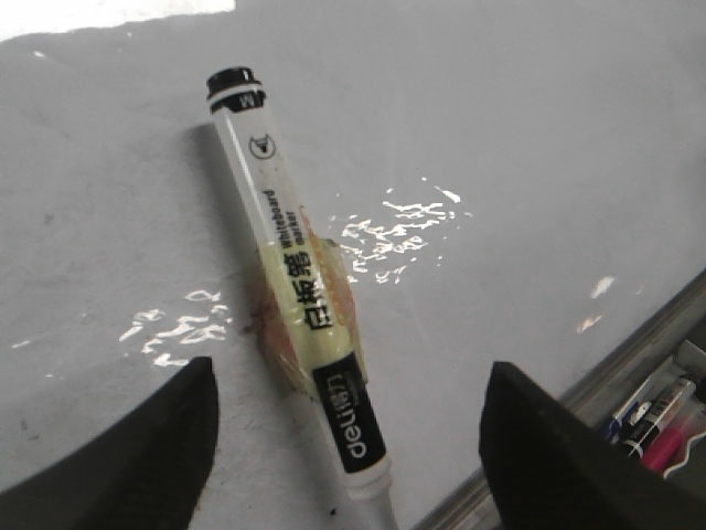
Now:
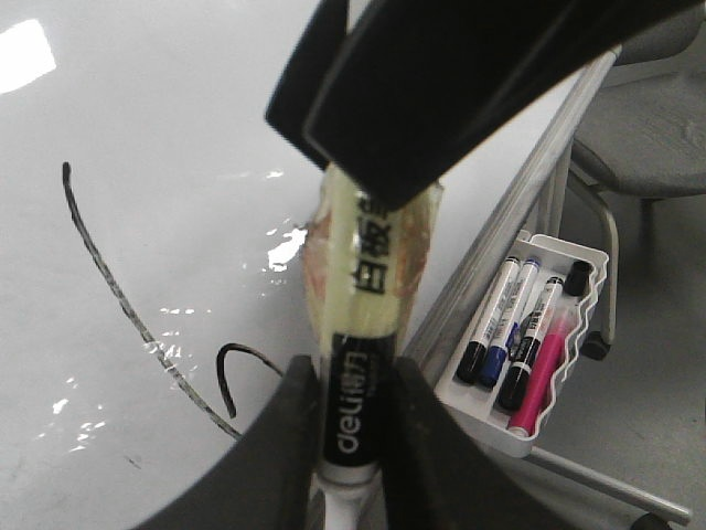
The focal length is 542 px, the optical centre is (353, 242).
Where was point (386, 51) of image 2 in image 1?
moved
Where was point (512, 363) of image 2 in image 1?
[623, 440]
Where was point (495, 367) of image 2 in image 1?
[607, 434]
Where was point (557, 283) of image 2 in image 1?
[692, 381]
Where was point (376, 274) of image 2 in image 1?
moved
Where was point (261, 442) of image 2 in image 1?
on the gripper
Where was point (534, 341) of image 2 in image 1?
[653, 428]
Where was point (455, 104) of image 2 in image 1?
moved
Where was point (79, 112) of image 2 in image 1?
[408, 26]
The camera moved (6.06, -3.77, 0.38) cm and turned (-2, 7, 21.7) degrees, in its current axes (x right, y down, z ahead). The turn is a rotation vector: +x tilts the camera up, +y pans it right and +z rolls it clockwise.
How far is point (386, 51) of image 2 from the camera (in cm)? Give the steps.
Same point in image 1: it moved, so can't triangulate
Depth ≈ 7.7 cm
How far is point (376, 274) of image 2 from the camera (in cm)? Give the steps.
Same point in image 1: it moved, so can't triangulate
Depth ≈ 9.2 cm
